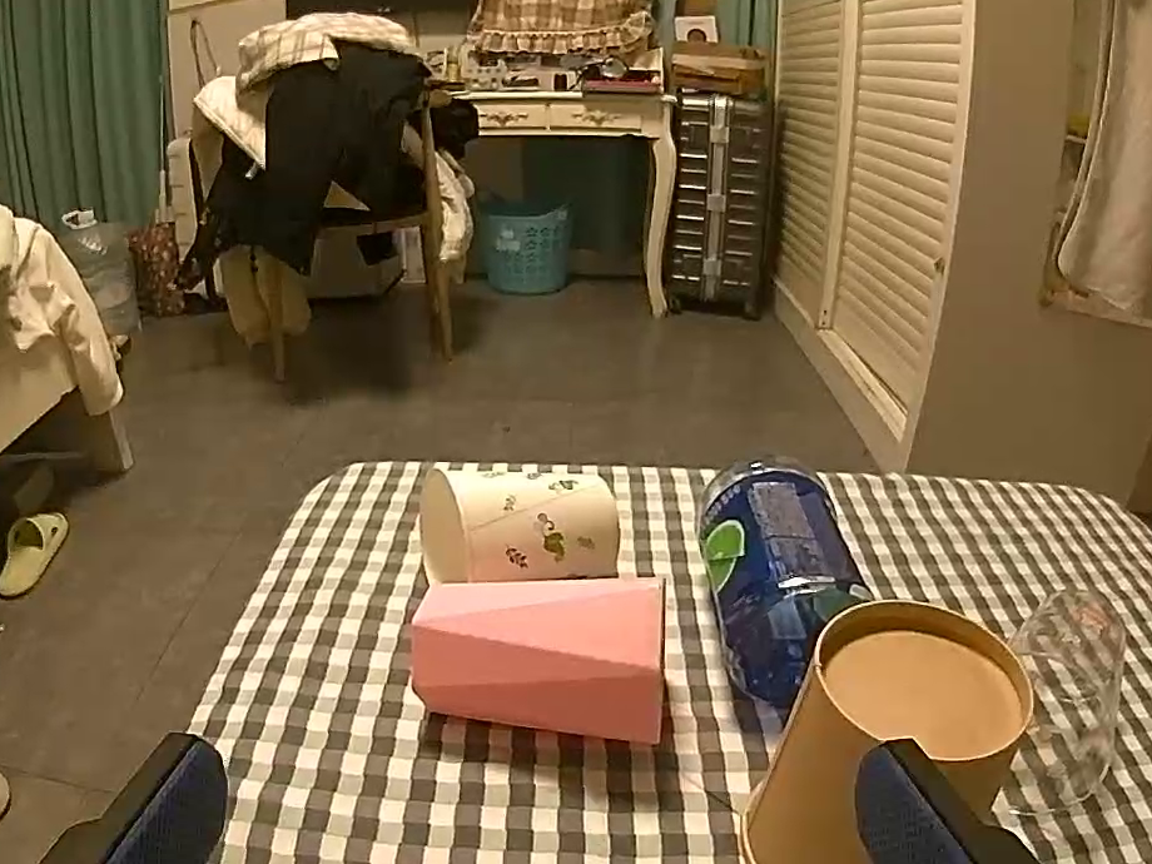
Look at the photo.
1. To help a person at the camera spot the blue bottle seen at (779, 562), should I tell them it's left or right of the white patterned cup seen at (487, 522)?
right
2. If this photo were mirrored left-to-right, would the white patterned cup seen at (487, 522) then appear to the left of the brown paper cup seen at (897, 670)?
no
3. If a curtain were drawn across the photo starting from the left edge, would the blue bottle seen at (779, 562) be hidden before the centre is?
no
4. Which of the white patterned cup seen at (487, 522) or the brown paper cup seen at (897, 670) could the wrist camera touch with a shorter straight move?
the brown paper cup
